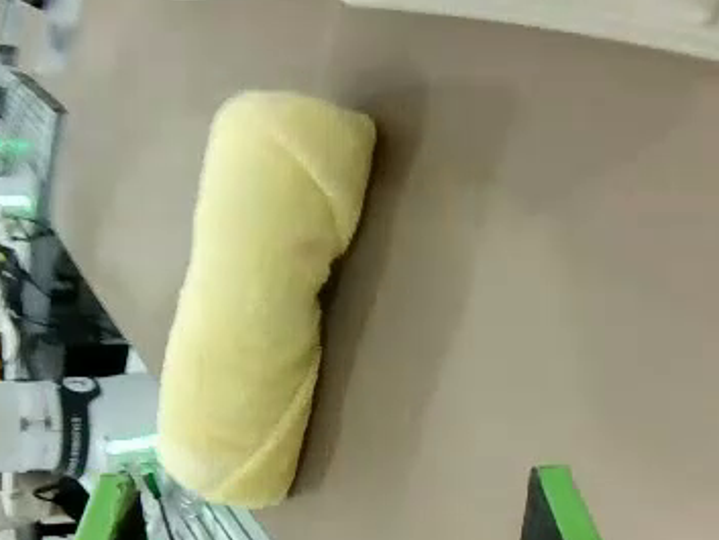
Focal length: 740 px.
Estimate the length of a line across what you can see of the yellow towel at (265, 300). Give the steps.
True span ≈ 6.8 cm
Edges: (184, 284), (317, 311)
Apparent span = √((317 - 184)² + (311 - 284)²) = 136 px
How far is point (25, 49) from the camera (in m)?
2.25
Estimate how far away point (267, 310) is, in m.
0.35
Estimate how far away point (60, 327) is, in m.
1.94
